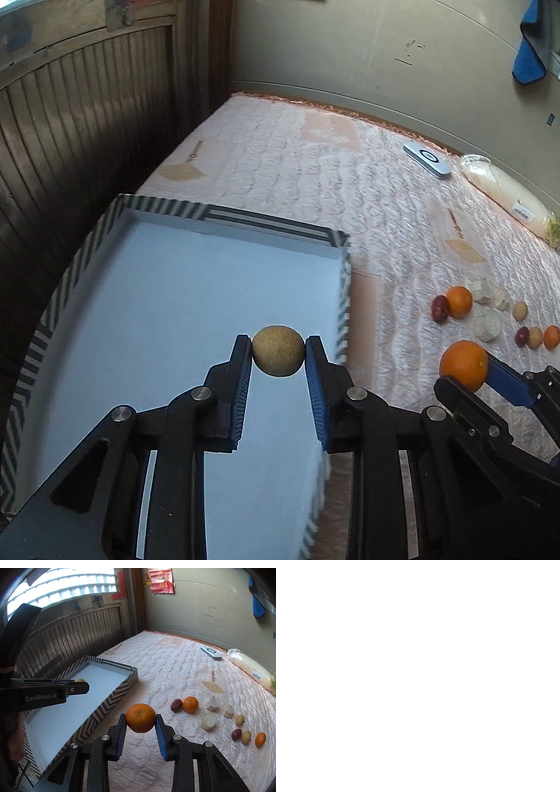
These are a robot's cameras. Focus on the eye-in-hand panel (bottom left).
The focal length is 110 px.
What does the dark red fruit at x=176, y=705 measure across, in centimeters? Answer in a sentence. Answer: Edge to edge, the dark red fruit at x=176, y=705 spans 2.8 cm.
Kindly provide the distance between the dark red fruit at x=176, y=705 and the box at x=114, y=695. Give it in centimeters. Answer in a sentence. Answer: The distance from the dark red fruit at x=176, y=705 to the box at x=114, y=695 is 12.0 cm.
